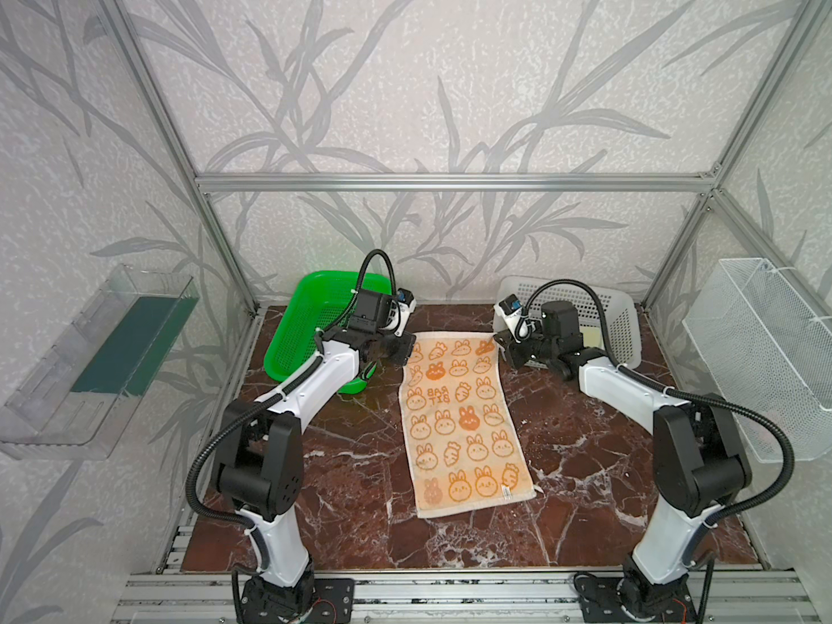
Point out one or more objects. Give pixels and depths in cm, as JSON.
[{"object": "aluminium frame crossbar", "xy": [706, 184], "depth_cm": 96.4}]
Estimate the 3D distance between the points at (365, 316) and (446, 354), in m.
0.30
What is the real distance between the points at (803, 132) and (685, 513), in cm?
74.2
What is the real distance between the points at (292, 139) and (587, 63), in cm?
62.2
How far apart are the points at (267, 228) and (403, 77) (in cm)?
50.5
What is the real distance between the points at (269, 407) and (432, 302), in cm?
82.3
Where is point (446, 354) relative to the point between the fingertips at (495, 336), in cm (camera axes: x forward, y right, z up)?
2.8, -11.0, -4.1
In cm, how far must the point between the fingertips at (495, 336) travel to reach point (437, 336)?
13.0
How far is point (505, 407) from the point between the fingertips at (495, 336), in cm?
18.5
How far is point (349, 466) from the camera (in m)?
0.93
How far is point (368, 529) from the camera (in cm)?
83.9
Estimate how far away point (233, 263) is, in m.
1.13
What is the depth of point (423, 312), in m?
1.23
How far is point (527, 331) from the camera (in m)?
0.84
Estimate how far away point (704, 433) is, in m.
0.55
